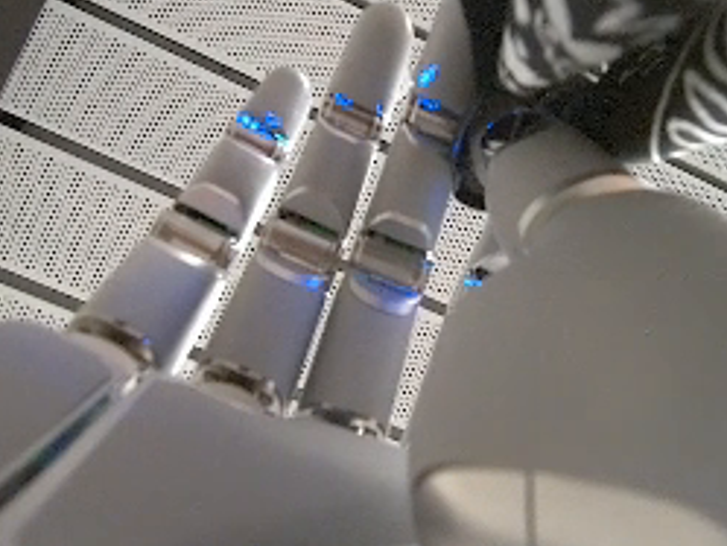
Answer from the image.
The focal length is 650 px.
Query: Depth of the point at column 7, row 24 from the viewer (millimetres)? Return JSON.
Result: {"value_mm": 1021}
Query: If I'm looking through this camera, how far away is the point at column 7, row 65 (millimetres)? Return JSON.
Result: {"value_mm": 1015}
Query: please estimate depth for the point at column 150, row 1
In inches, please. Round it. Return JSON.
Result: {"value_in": 42}
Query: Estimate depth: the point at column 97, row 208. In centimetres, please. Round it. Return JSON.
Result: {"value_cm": 102}
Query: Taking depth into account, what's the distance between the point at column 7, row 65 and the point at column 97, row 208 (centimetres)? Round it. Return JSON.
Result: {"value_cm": 24}
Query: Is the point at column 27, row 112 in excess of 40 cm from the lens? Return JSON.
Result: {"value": true}
